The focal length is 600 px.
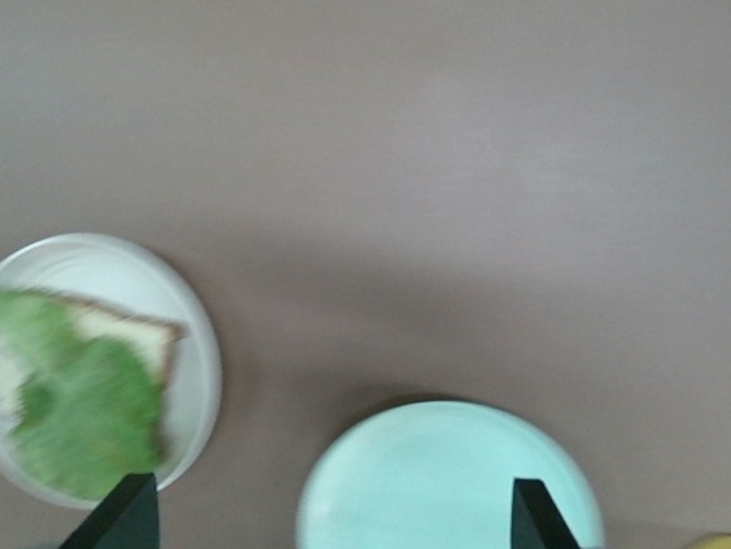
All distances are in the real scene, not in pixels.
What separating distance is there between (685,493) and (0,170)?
1.788 ft

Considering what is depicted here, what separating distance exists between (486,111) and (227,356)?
0.251 metres

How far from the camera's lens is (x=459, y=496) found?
416 millimetres

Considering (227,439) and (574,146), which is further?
(227,439)

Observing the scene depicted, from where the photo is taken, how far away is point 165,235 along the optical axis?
0.441 m

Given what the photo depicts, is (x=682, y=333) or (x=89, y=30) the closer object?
(x=682, y=333)

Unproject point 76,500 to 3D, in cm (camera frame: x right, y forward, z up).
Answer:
(-21.3, 44.6, -16.7)

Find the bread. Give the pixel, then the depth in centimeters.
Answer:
(160, 341), 42.8 centimeters

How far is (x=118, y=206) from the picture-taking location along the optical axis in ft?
1.459

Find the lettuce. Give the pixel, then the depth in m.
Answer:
(73, 400), 0.424 m

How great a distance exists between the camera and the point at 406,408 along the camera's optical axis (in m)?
0.400

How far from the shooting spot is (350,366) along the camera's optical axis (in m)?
0.428

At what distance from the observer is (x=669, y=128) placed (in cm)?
38.2

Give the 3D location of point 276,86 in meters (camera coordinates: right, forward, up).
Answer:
(-0.062, 0.419, 0.131)

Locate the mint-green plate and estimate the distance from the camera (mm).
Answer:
[447, 520], 419 mm

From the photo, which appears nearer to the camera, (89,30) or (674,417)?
(674,417)

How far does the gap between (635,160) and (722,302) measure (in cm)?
10.9

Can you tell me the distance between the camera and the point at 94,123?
44.2cm

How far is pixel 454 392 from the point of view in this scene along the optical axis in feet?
1.371

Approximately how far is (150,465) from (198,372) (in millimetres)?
77
